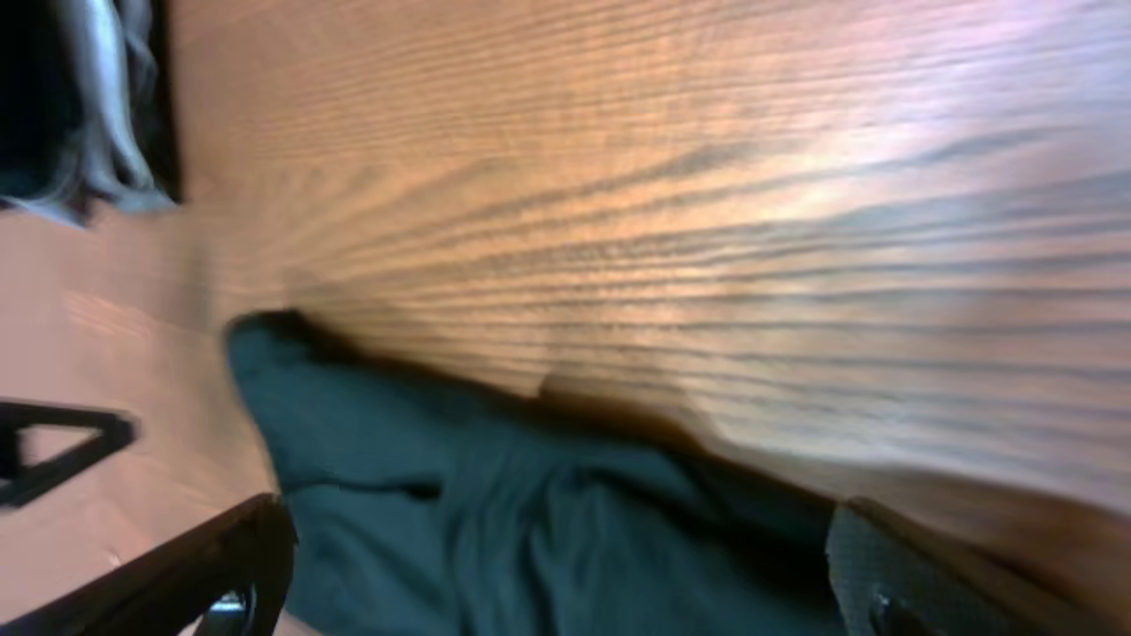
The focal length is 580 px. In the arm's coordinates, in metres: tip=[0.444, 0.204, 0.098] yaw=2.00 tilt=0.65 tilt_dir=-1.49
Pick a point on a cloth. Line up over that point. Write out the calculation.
Cloth: pixel (492, 527)
Spot straight below the gripper: (765, 364)
Gap right in the picture ≈ -0.100 m
Gap up in the picture ≈ -0.084 m
Picture right, in the arm's axes = (cos(yaw), sin(yaw)) = (cos(2.00), sin(2.00)) = (-0.416, 0.909)
Picture up, in the arm's axes = (-sin(yaw), cos(yaw)) = (-0.909, -0.416)
Move = gap right * picture right + gap up * picture up = -0.100 * (-0.416, 0.909) + (-0.084) * (-0.909, -0.416) = (0.118, -0.056) m
New position = tip + move = (0.444, 0.204) + (0.118, -0.056) = (0.562, 0.148) m
Length of the move = sqrt(0.118^2 + (-0.056)^2) = 0.131 m
Lined up before the move (within 0.02 m)? 0.131 >= 0.02, so no
